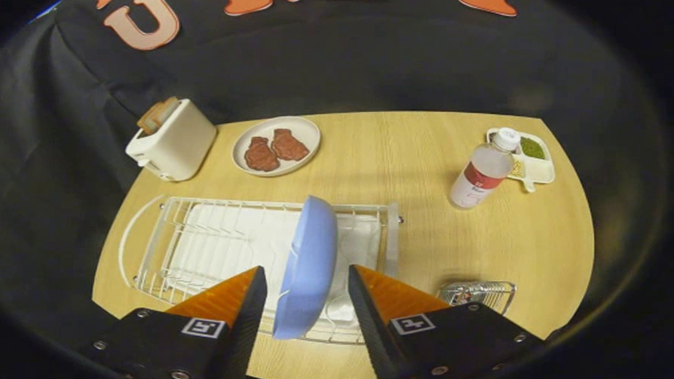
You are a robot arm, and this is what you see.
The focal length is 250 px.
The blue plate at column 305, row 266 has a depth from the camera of 16.0 centimetres.
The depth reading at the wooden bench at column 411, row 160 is 45.3 centimetres.
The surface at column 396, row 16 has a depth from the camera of 34.2 centimetres.
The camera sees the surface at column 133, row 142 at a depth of 41.6 centimetres.
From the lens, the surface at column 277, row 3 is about 32.5 centimetres away.
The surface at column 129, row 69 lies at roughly 44.3 centimetres from the camera.
